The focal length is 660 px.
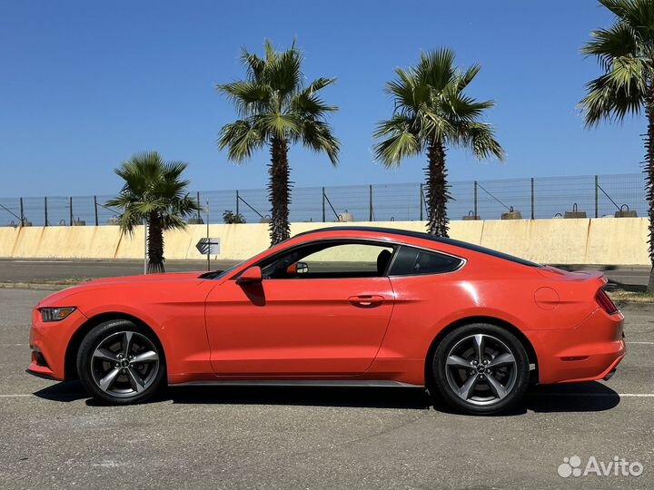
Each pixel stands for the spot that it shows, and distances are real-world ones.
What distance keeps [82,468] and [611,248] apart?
23981 mm

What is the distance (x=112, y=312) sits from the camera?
539 centimetres

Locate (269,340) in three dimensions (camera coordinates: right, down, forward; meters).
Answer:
(-0.46, 0.76, 5.22)

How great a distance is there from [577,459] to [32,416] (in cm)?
408

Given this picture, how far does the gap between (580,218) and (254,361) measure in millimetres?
23377

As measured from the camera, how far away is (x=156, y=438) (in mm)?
4609

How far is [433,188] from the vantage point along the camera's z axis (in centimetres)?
1691

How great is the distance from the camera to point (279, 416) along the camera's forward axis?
17.0 feet

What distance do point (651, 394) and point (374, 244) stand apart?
2.82 meters

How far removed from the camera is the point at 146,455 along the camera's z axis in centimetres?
425

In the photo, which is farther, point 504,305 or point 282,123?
point 282,123

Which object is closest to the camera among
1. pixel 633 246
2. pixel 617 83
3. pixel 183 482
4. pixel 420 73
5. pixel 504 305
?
pixel 183 482

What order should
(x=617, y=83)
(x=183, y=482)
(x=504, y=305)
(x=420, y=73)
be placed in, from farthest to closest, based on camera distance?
(x=420, y=73), (x=617, y=83), (x=504, y=305), (x=183, y=482)

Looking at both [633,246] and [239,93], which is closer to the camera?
[239,93]

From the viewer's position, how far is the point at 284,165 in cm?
1792

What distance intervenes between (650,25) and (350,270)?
11.2 meters

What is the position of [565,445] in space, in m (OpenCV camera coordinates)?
(1.61, 1.36, 4.45)

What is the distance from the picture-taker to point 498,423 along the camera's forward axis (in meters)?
4.97

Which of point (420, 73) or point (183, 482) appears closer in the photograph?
point (183, 482)

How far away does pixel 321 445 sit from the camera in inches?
175

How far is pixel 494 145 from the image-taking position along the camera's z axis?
55.2 ft

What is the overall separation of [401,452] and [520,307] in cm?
153

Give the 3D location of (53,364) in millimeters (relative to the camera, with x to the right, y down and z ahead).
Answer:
(-2259, 985, 5422)
